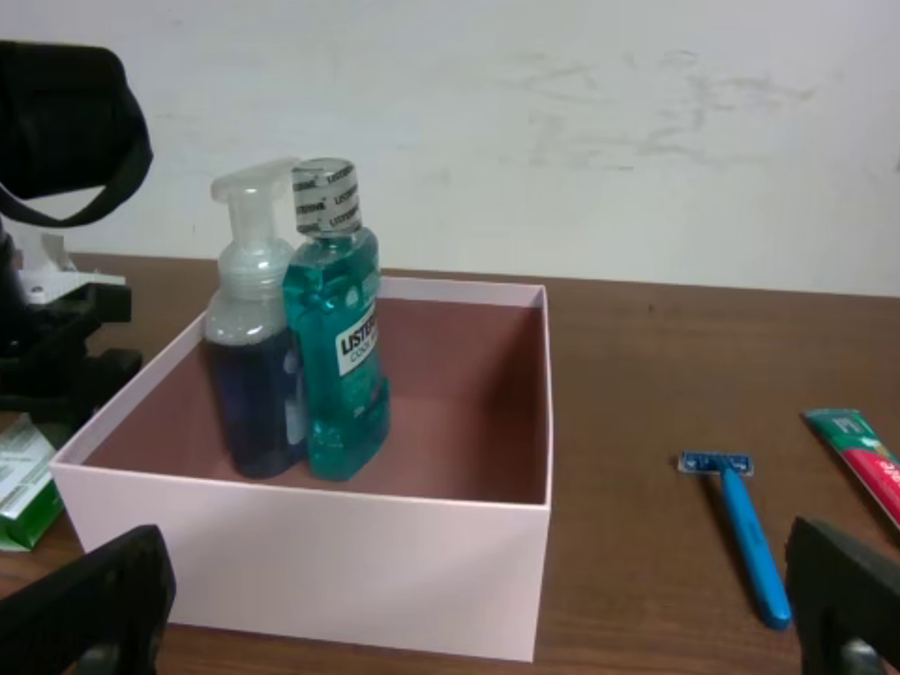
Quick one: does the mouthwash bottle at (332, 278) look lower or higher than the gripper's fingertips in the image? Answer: higher
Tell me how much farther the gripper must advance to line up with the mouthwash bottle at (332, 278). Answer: 0.213m
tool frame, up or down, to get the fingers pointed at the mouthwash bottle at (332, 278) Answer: down
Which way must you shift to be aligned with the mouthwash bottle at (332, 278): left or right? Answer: left
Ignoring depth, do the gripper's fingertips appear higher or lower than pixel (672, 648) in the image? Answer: higher
